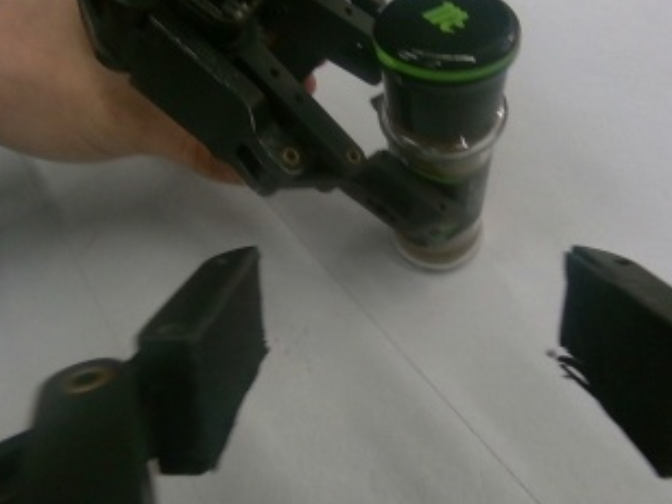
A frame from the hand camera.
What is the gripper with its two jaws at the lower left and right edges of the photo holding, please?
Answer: Nothing; its jaws are open.
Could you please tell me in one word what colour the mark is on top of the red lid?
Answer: Green; the lid is actually black.
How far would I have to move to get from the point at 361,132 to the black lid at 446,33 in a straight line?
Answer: The real-world distance between the point at 361,132 and the black lid at 446,33 is approximately 136 millimetres.
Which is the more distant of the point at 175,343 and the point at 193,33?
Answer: Measured from the camera, the farther of the point at 175,343 and the point at 193,33 is the point at 193,33.
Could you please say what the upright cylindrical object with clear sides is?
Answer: It appears to be a small clear jar or spice bottle with a lid.
